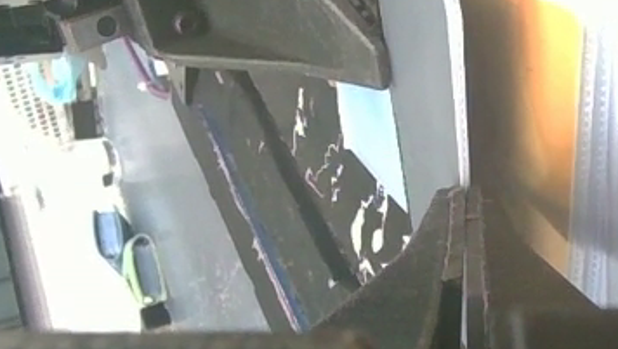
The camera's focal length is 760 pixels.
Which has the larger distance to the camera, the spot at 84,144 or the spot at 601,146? the spot at 84,144
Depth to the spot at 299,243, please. 16.1 inches
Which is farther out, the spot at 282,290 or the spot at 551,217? the spot at 282,290
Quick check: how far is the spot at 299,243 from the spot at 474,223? 11.5 inches
